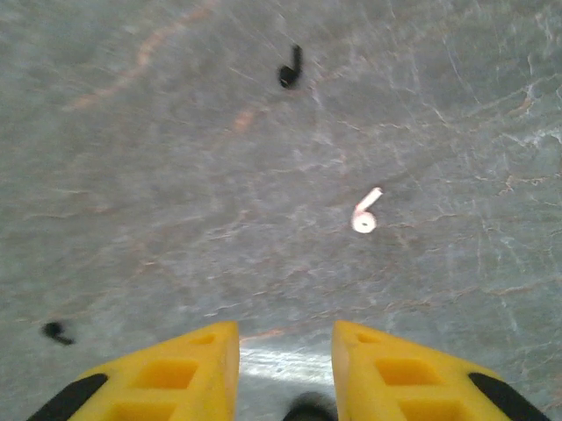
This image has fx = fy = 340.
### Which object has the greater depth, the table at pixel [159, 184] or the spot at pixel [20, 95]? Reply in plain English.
My answer is the spot at pixel [20, 95].

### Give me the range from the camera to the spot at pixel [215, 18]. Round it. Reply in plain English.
I'd estimate 28cm.

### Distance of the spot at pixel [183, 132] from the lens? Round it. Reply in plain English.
About 29cm from the camera.

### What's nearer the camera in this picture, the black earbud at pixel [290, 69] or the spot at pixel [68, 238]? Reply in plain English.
Closer: the black earbud at pixel [290, 69]

